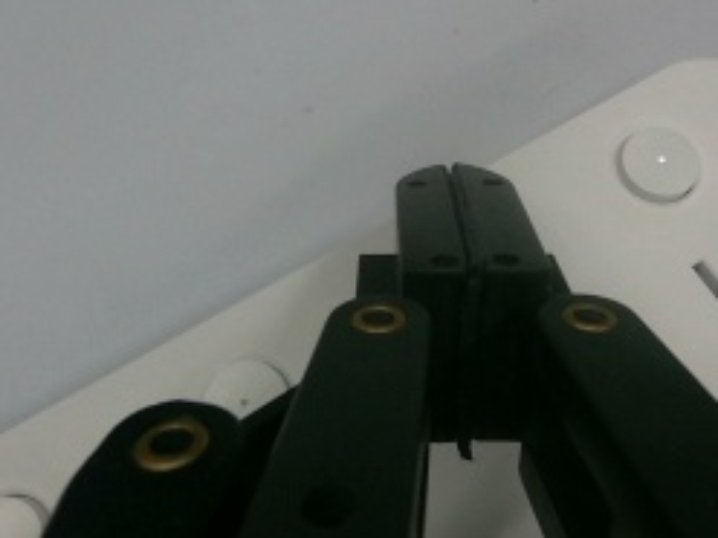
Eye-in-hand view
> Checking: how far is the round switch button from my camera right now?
Approximately 4.6 inches.
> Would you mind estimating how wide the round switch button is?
I'd put it at 0.6 inches.
